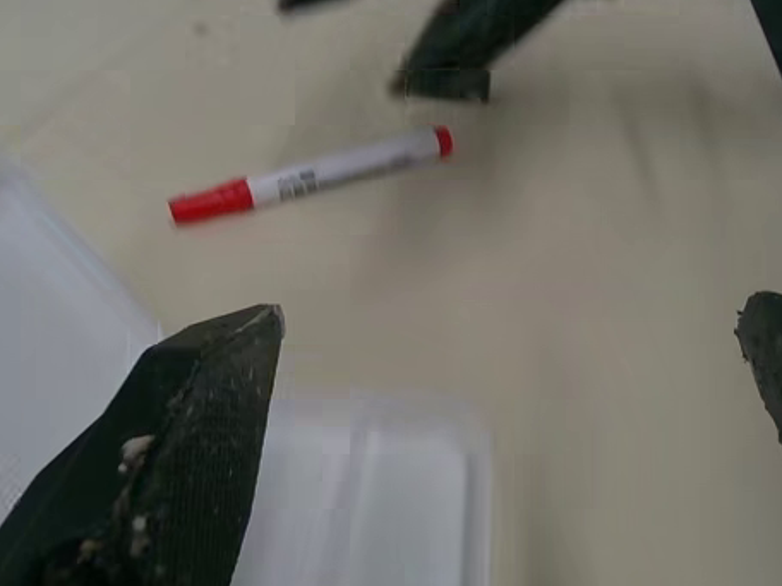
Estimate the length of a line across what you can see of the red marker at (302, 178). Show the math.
True size ≈ 12.4 cm
Endpoints: (172, 213), (451, 139)
Apparent size = √((451 − 172)² + (213 − 139)²) = 289 px
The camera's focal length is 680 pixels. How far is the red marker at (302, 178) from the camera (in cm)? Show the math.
Distance from the camera = focal length × true size ÷ apparent size = 680 × 12.4 ÷ 289 = 29.2 cm
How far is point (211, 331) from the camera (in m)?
0.085
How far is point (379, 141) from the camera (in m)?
0.319
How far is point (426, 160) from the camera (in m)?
0.307
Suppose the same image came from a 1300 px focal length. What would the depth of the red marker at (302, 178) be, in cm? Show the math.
Distance from the camera = focal length × true size ÷ apparent size = 1300 × 12.4 ÷ 289 = 55.8 cm
